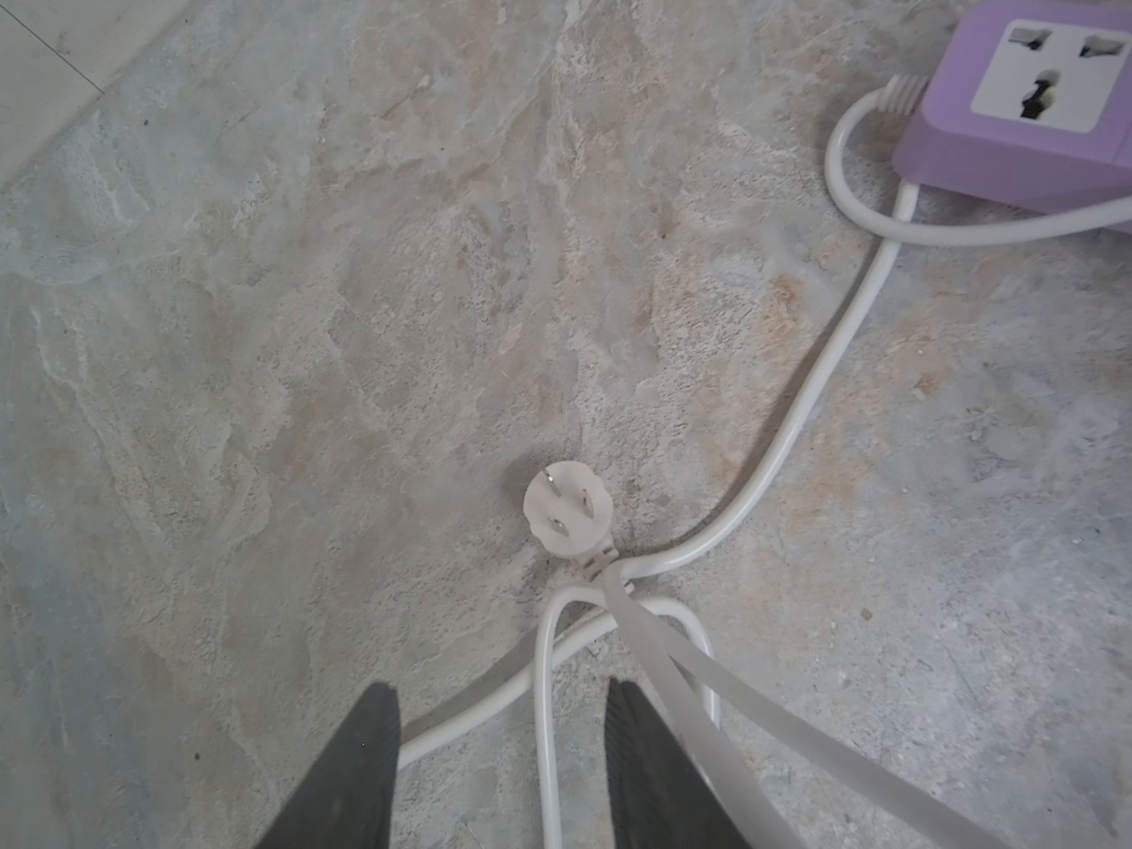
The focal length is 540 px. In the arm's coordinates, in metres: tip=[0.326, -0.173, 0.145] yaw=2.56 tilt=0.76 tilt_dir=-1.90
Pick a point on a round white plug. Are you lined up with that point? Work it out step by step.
Round white plug: at (567, 510)
Going straight down, the gripper lands at: (582, 612)
Gap right in the picture ≈ -0.004 m
Gap up in the picture ≈ 0.038 m
Picture right, in the arm's axes = (cos(yaw), sin(yaw)) = (cos(2.56), sin(2.56)) = (-0.836, 0.549)
Picture up, in the arm's axes = (-sin(yaw), cos(yaw)) = (-0.549, -0.836)
Move = gap right * picture right + gap up * picture up = -0.004 * (-0.836, 0.549) + 0.038 * (-0.549, -0.836) = (-0.018, -0.034) m
New position = tip + move = (0.326, -0.173) + (-0.018, -0.034) = (0.308, -0.207) m
Distance to move = sqrt((-0.018)^2 + (-0.034)^2) = 0.038 m
Lined up (within 0.02 m)? 0.038 >= 0.02, so no
